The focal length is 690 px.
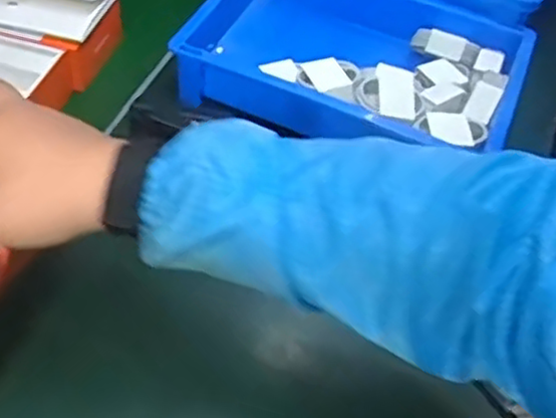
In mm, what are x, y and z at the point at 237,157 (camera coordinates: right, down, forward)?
(-23, -29, 387)

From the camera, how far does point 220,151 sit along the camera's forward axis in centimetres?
38.8

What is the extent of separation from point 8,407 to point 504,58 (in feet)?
1.856

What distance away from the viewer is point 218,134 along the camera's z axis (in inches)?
15.59

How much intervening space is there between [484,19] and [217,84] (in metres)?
0.292

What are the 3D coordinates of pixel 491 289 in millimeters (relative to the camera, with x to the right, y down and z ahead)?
(104, 39, 358)

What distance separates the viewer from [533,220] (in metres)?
0.344

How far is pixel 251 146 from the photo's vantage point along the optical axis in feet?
1.289

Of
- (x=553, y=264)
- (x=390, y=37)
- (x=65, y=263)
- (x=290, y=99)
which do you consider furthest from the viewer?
(x=390, y=37)

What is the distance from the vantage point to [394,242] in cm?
36.9

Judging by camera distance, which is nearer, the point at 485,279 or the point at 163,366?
the point at 485,279

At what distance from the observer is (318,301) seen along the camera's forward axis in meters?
0.400

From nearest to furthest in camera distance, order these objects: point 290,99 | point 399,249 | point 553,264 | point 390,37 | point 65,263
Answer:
point 553,264 → point 399,249 → point 65,263 → point 290,99 → point 390,37

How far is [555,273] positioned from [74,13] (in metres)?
0.517

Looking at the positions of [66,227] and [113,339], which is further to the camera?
[113,339]

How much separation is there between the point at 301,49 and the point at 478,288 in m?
0.499

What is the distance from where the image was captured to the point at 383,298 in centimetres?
38.7

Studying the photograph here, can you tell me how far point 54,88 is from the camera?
673 millimetres

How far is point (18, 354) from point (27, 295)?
39 mm

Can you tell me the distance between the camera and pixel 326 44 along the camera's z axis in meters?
0.797

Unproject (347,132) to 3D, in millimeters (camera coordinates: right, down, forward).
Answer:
(62, -70, 630)

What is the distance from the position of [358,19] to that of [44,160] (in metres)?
0.487

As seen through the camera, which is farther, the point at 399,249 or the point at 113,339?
the point at 113,339
